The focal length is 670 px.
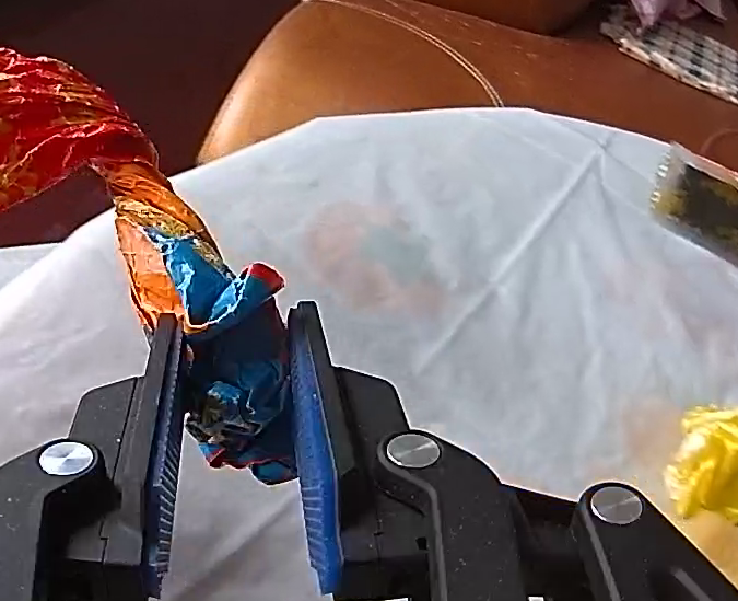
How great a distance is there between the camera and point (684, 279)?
0.322 m

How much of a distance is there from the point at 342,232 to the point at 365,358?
0.062 metres

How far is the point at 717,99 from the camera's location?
1071 mm

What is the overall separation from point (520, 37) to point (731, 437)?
94.3 cm

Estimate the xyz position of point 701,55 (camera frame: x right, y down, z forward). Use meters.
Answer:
(0.715, -0.456, 1.220)

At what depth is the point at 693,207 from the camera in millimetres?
346

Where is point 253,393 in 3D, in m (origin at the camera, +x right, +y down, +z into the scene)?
(-0.018, 0.015, 0.108)

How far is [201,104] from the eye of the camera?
143.9cm

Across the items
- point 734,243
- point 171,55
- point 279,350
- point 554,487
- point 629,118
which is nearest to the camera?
point 279,350

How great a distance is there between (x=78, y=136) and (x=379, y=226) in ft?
0.536

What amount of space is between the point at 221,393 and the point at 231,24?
5.983ft

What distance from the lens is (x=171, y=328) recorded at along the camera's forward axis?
106 mm

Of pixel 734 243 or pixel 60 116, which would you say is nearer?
pixel 60 116

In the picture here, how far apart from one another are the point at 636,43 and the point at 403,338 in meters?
1.139

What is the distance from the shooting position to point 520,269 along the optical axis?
29.8 cm

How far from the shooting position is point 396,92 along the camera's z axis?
2.758 feet

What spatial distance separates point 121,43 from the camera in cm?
154.6

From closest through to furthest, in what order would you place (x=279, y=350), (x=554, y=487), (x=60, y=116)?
(x=279, y=350)
(x=60, y=116)
(x=554, y=487)

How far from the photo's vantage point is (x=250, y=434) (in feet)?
0.365

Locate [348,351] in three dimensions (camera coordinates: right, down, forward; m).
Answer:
(-0.007, 0.019, 0.246)

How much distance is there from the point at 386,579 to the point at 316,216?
0.224 m

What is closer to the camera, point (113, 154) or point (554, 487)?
point (113, 154)

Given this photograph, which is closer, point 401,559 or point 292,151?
point 401,559
